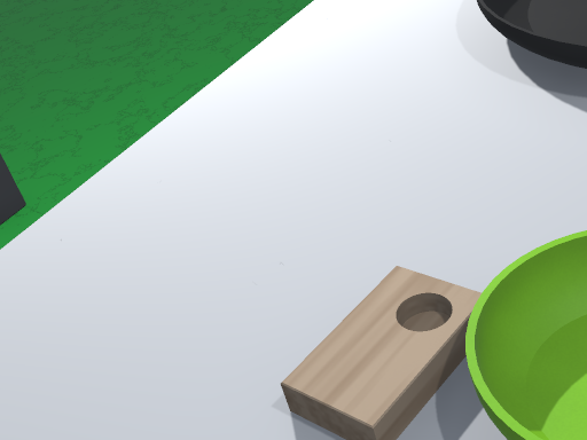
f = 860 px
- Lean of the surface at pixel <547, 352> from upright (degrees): 90
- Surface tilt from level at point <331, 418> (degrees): 90
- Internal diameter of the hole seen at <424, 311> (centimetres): 2.0
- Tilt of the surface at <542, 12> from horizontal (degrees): 0
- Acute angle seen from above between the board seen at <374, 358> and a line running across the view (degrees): 49
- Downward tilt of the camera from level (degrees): 33
